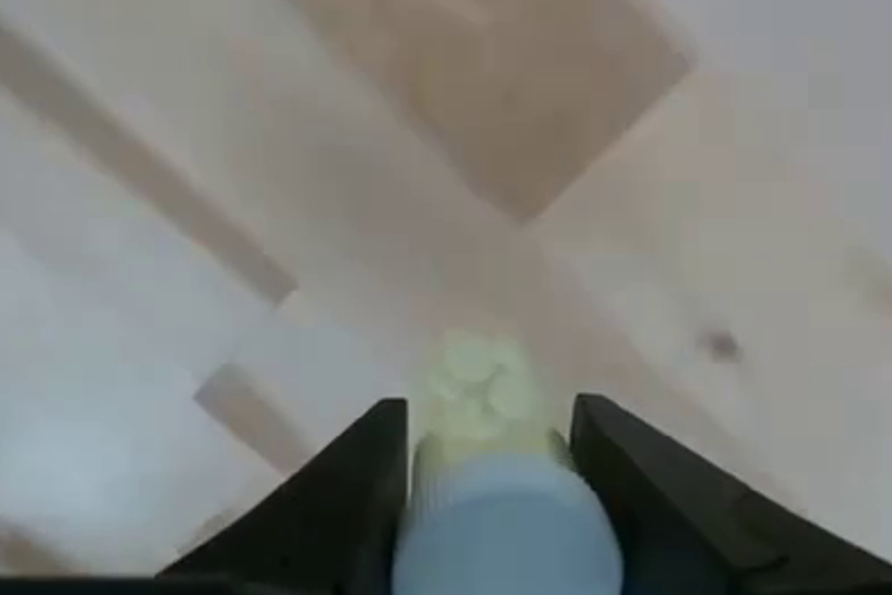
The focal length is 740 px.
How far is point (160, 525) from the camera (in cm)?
20.1
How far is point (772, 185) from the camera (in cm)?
14.3
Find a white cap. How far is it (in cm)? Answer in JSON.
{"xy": [505, 550], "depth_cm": 7.7}
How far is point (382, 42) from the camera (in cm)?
14.3
